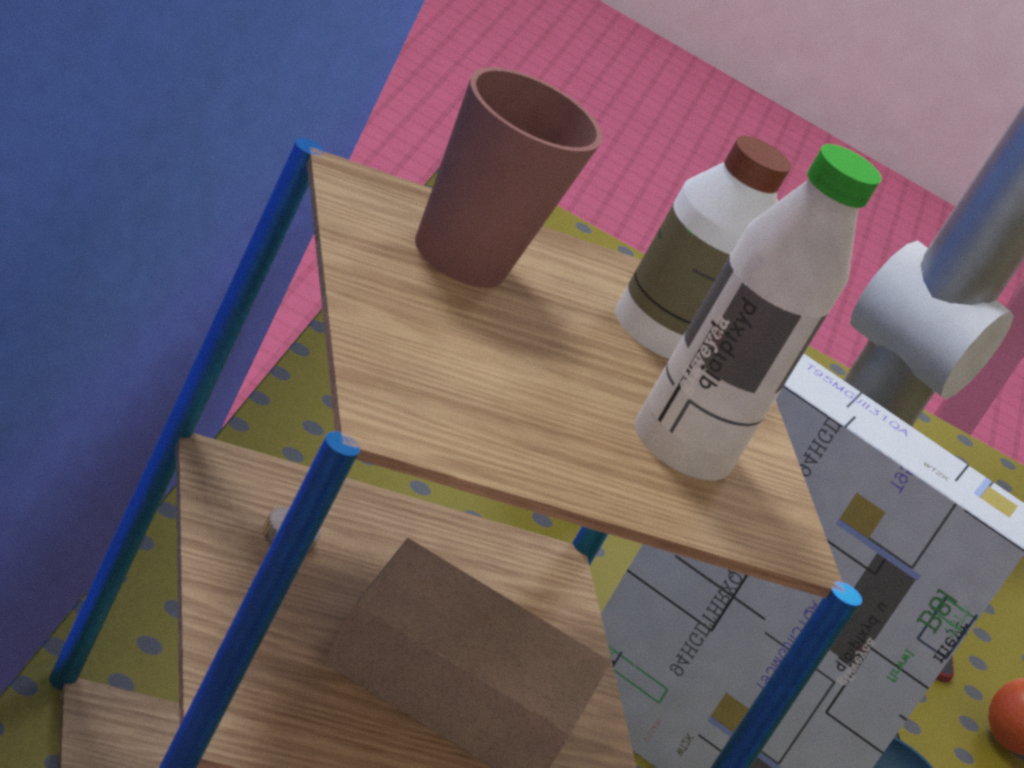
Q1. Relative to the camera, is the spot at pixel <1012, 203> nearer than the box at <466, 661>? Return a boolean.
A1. False

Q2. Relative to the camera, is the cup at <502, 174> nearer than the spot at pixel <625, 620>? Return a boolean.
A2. True

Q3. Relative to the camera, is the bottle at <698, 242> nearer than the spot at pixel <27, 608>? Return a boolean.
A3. True

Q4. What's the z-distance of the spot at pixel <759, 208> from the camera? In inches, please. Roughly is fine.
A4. 46

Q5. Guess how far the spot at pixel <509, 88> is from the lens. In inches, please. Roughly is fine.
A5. 46

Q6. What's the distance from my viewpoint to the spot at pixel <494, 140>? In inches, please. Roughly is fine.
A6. 44

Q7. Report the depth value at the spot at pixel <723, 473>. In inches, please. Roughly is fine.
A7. 44

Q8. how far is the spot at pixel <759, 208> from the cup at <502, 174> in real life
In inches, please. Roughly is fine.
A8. 5

